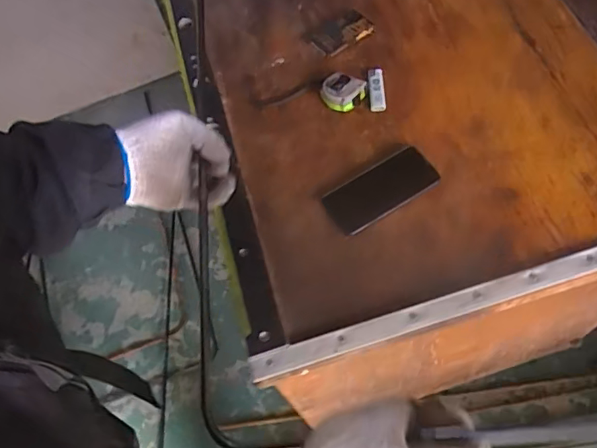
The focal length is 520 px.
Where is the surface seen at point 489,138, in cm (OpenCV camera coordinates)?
(27.7, -12.4, 75.1)

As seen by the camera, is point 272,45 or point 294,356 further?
point 272,45

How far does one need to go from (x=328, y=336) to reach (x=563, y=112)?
1.577 ft

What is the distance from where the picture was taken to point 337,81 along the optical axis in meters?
0.795

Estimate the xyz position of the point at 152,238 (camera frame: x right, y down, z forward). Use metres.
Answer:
(-0.441, 0.044, 1.615)

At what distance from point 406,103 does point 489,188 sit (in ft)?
0.621

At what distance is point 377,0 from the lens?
3.061ft

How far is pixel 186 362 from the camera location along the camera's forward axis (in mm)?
1427

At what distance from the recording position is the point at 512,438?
49.23 inches

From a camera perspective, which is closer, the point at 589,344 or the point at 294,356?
the point at 294,356

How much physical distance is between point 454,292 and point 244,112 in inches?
17.30

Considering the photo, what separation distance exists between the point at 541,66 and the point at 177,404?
45.63 inches

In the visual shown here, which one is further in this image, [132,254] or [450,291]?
[132,254]

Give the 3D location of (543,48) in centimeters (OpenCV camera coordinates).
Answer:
(39.5, -28.3, 82.9)

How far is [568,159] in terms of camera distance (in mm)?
716

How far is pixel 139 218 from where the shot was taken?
5.332ft

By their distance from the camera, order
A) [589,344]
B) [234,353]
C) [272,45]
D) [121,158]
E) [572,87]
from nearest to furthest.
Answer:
[121,158]
[572,87]
[272,45]
[589,344]
[234,353]

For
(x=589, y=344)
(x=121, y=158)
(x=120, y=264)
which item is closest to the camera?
(x=121, y=158)

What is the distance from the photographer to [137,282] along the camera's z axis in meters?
1.574

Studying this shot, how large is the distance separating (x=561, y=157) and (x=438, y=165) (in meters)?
0.172

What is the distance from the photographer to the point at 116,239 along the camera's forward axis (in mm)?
1641

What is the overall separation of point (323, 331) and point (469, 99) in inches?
16.10

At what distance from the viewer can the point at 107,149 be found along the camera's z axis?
527 millimetres
